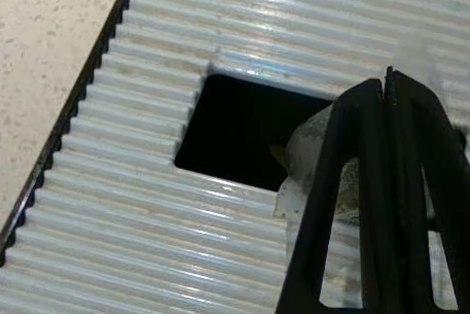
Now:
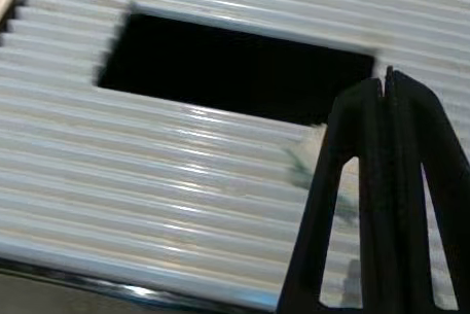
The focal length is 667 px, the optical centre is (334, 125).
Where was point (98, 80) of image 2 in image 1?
[176, 158]
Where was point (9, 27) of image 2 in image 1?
[87, 94]
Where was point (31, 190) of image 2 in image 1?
[114, 287]
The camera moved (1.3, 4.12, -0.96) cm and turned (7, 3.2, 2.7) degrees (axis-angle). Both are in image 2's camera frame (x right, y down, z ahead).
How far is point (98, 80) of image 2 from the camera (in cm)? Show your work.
Match in image 1: (176, 158)
Lens distortion: small
Without the rotation = (176, 158) rotated by (-7, -3.2, -2.7) degrees = (137, 250)
Parallax in y = 250 − 80 = 170 px
Pixels from centre = 250 − 125 = 125 px
Depth = (focal length × move down − pixels from centre × move ahead) / parallax = (667 × 4.12 − 125 × (-0.96)) / 170 = (2748.04 − (-120)) / 170 = 2868.04 / 170 = 16.9 cm
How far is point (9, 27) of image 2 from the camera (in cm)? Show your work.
Match in image 1: (87, 94)
Lens distortion: small
Without the rotation = (87, 94) rotated by (-7, -3.2, -2.7) degrees = (44, 189)
Parallax in y = 189 − 27 = 162 px
Pixels from centre = 189 − 125 = 64 px
Depth = (focal length × move down − pixels from centre × move ahead) / parallax = (667 × 4.12 − 64 × (-0.96)) / 162 = (2748.04 − (-61.44)) / 162 = 2809.48 / 162 = 17.3 cm
